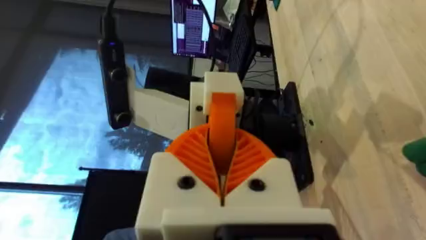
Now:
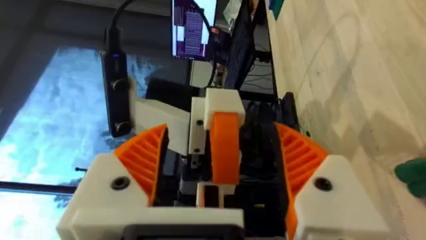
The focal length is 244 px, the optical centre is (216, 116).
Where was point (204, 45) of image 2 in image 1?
[205, 41]
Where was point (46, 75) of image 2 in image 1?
[48, 76]
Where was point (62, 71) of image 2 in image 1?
[64, 71]
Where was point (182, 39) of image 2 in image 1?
[182, 37]
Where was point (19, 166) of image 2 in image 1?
[25, 166]
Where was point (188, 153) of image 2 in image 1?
hidden
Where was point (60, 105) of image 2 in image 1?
[63, 105]
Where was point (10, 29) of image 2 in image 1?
[12, 32]
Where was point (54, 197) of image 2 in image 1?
[61, 196]
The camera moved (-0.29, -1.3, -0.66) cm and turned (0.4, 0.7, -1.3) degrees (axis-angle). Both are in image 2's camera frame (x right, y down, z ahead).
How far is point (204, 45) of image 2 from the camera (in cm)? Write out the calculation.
Same point in image 1: (205, 41)
Lens distortion: small
With the camera's turn undone = (205, 41) rotated by (-0.4, -0.7, 1.3) degrees = (204, 43)
Parallax in y = 43 - 45 = -2 px, too small to triangulate
Depth: about 197.9 cm
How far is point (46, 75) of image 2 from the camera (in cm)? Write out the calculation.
Same point in image 1: (48, 76)
Lens distortion: small
With the camera's turn undone = (48, 76) rotated by (-0.4, -0.7, 1.3) degrees = (45, 74)
Parallax in x = 45 - 46 = -1 px, too small to triangulate
Depth: about 235.6 cm
